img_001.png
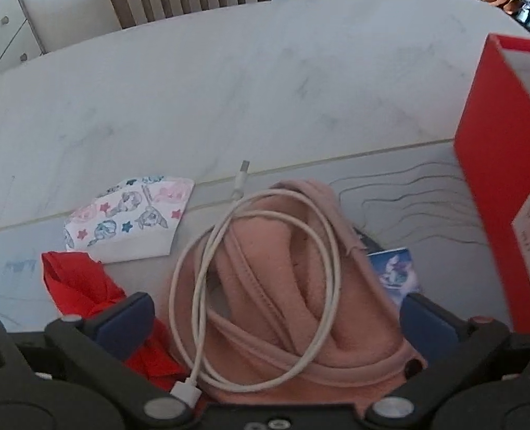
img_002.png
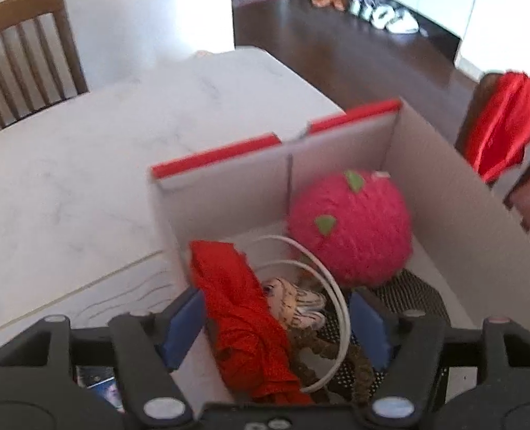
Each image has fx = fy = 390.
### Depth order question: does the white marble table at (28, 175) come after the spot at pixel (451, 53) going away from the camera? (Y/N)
N

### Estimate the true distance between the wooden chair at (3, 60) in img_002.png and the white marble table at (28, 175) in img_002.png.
around 694 mm

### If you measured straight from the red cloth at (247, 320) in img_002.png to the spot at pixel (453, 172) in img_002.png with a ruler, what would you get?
around 173 mm

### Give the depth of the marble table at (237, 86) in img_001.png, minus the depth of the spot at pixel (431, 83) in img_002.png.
-1307 mm

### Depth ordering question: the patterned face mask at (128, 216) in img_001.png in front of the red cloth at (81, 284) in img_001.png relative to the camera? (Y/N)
N

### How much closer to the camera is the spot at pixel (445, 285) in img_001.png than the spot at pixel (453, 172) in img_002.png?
39 mm

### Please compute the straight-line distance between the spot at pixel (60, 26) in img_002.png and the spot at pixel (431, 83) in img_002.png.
around 1579 mm

